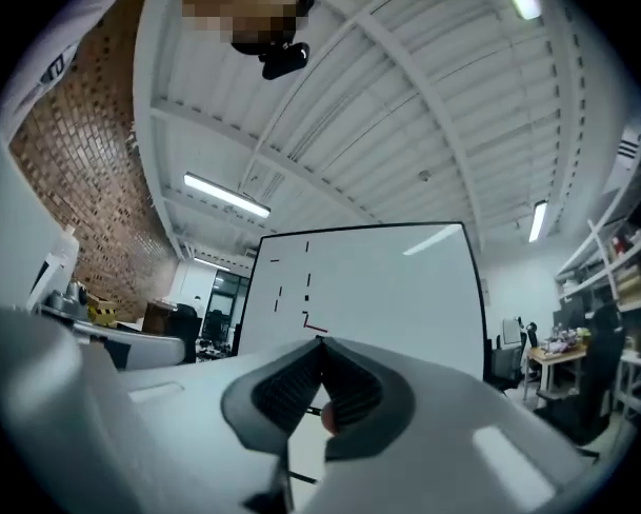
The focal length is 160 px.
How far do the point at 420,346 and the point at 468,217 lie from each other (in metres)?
2.886

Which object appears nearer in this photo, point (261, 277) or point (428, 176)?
point (261, 277)

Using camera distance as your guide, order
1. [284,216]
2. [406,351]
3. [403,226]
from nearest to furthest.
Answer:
[406,351], [403,226], [284,216]

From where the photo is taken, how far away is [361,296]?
68.0cm

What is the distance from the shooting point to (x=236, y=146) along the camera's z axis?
4.584ft

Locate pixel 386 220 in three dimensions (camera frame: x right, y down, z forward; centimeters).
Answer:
(115.0, -63.4, 260.4)

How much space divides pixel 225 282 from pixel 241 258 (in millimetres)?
869

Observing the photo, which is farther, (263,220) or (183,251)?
(183,251)

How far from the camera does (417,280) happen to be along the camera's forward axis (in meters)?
0.627

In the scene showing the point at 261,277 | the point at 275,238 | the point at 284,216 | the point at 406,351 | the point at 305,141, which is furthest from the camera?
the point at 284,216

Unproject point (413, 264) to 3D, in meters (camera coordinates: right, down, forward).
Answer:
(0.421, 0.035, 0.660)

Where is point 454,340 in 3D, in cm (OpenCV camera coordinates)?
(53.3, 33.3, 47.4)

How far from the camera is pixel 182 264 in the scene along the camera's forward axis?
3.564m

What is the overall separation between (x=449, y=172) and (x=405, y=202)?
2.505ft

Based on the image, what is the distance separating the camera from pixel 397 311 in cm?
60.4

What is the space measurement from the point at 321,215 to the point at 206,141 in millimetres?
2008

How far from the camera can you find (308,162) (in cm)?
177.5

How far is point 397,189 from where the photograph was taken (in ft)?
6.434

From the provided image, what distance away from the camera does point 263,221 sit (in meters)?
3.023

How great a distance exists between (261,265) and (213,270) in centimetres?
399.3

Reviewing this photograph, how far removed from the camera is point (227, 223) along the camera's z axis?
2867 mm

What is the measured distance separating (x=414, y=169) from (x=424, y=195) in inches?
20.52

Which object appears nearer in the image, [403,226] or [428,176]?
[403,226]
